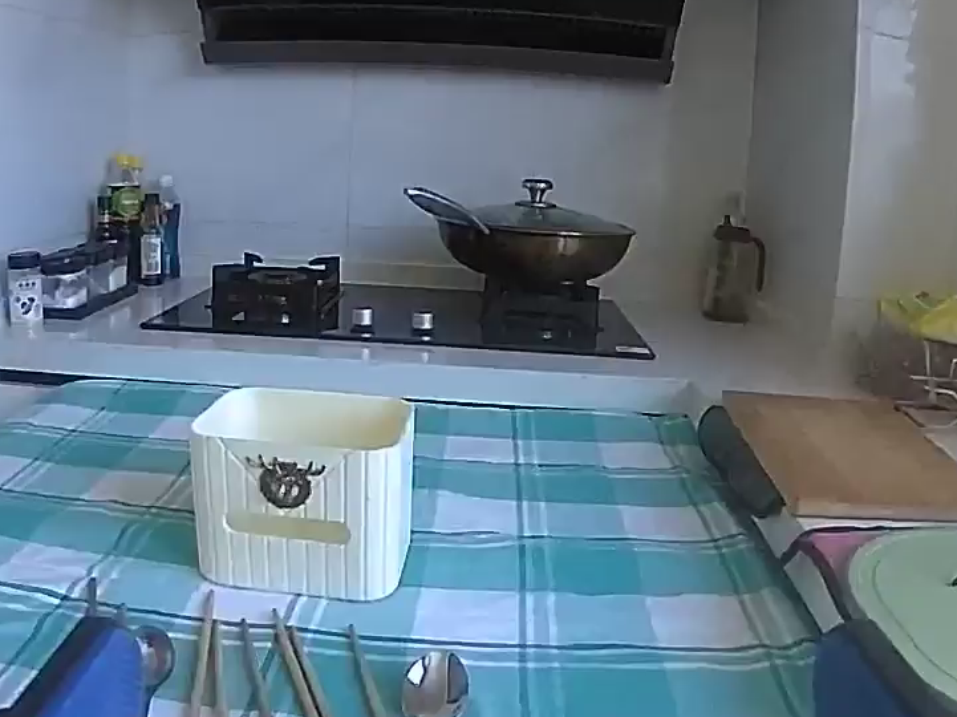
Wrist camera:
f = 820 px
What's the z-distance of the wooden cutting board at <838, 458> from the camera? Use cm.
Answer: 71.7
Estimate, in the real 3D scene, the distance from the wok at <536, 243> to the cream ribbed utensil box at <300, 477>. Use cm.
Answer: 69.5
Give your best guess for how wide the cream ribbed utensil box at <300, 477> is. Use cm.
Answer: 16.3
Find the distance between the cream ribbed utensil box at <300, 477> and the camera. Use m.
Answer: 0.569
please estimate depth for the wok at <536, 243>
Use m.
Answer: 1.175
